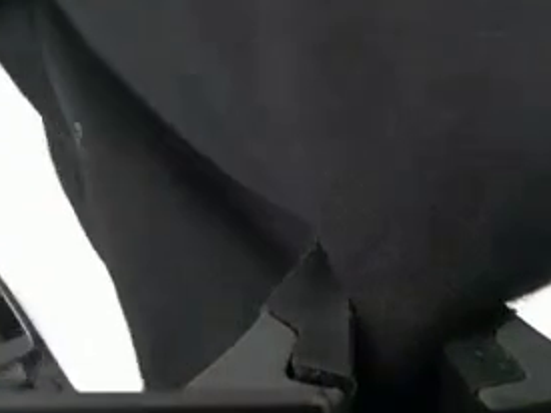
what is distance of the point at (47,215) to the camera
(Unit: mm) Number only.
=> 371
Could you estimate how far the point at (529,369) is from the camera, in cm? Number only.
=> 6.2
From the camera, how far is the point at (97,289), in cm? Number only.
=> 35.7
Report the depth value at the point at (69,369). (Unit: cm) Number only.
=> 36.6
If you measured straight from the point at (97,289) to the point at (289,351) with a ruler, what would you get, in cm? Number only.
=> 30.8
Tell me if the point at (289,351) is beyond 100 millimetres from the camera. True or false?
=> False
